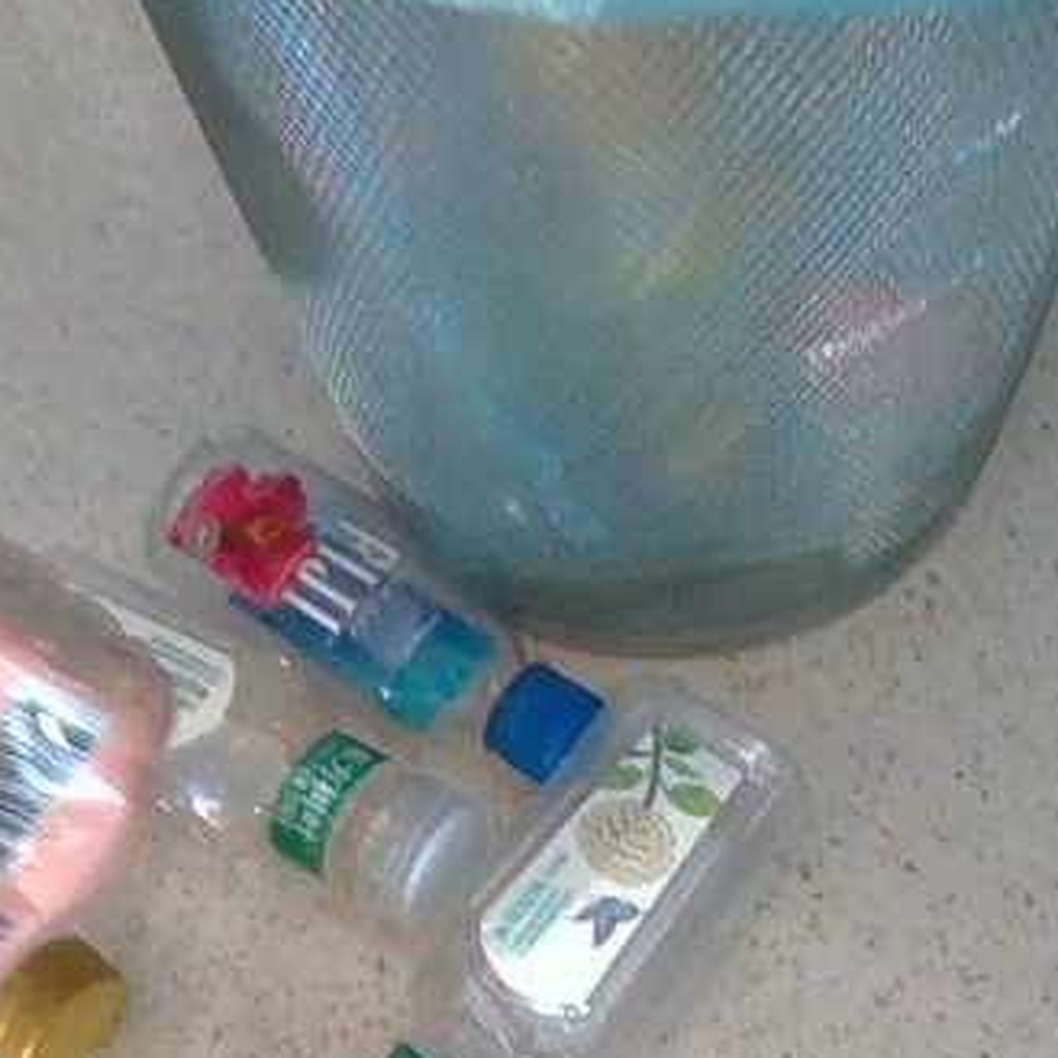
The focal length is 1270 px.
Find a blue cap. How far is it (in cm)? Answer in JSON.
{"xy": [546, 708], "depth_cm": 35.3}
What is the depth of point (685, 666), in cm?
39.7
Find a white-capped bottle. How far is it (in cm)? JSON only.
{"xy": [601, 904], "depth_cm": 30.3}
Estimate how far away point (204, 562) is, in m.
0.393
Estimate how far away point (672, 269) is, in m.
0.253
